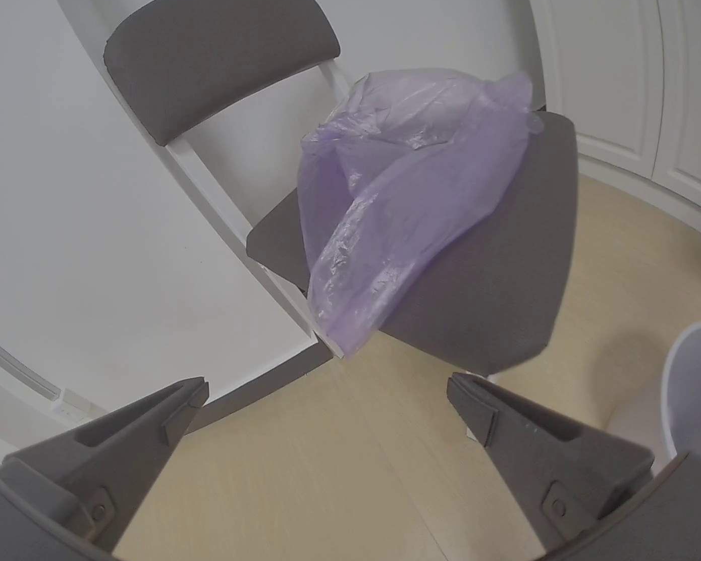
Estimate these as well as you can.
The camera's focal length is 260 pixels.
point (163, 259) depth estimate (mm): 367
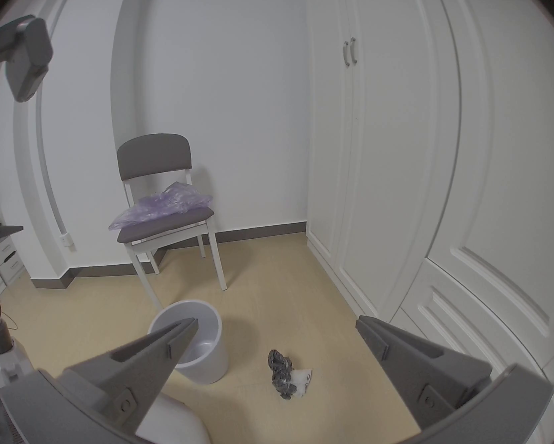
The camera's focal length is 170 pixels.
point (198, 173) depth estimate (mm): 1061
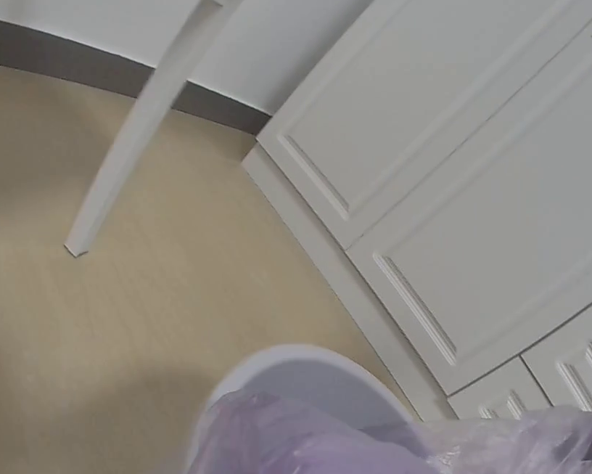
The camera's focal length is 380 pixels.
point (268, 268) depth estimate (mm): 765
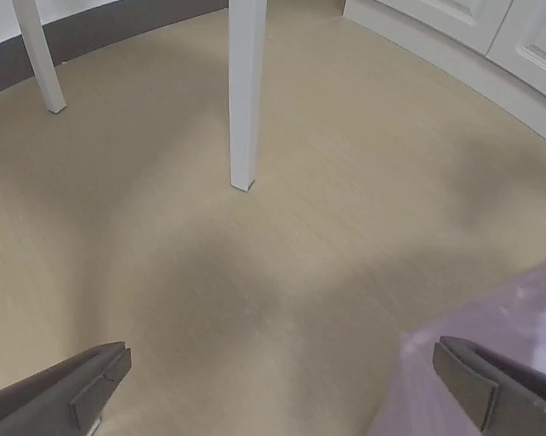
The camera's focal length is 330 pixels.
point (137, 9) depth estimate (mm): 609
